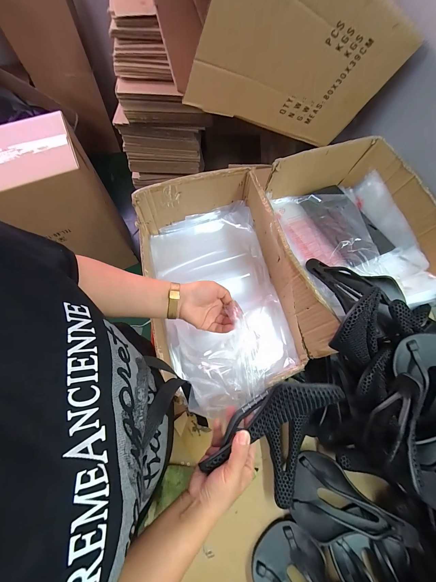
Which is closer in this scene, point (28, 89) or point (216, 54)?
point (216, 54)

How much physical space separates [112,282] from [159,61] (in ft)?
2.305

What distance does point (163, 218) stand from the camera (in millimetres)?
575

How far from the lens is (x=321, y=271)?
1.811ft

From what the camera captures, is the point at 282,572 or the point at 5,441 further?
the point at 282,572

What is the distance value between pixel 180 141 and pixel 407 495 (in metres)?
1.130

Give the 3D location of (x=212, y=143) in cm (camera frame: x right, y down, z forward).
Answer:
(-2.5, -62.5, 98.1)

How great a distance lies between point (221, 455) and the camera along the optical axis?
326mm

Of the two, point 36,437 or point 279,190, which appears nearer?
point 36,437

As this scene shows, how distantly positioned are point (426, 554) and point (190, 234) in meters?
0.818

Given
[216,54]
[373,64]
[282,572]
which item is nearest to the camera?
[282,572]

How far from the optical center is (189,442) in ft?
1.687

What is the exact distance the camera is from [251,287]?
573mm

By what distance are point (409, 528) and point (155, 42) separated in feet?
4.135

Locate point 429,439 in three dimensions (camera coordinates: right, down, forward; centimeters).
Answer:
(36.8, 25.9, 40.1)

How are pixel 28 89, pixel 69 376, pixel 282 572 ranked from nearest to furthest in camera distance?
pixel 69 376 → pixel 282 572 → pixel 28 89

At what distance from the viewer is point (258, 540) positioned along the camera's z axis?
458 mm

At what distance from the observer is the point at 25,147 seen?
77.2 centimetres

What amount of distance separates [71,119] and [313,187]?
128.5 cm

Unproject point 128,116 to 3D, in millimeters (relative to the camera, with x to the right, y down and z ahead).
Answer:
(-277, -539, 716)

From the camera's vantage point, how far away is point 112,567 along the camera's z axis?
167 millimetres

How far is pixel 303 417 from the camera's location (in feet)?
1.621

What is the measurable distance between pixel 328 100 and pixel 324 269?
0.454 m
